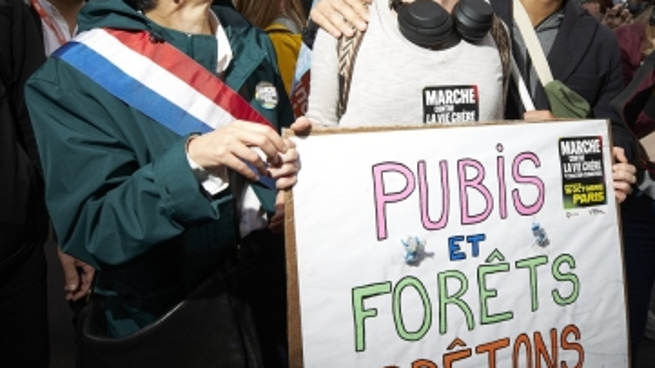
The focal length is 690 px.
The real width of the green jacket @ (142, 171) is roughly 0.47 metres.
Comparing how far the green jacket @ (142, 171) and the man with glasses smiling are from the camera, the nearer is the green jacket.
